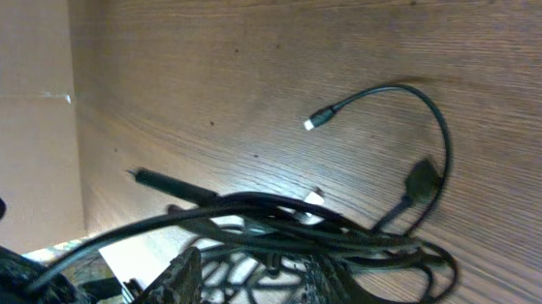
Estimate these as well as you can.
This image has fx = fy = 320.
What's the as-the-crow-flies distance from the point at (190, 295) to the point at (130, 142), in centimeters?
51.7
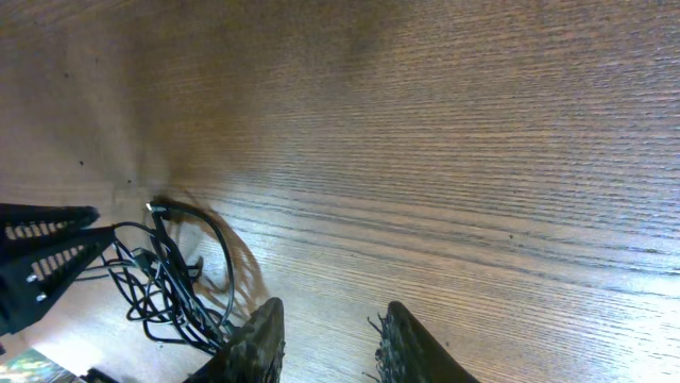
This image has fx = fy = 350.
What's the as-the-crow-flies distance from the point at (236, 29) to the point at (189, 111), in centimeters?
7.2
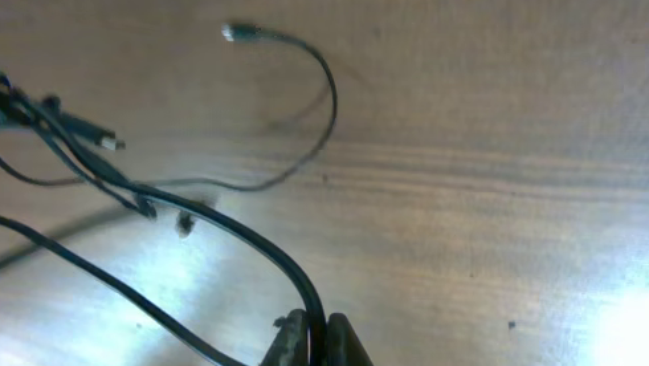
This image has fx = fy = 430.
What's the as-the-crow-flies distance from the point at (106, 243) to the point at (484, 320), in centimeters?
39.5
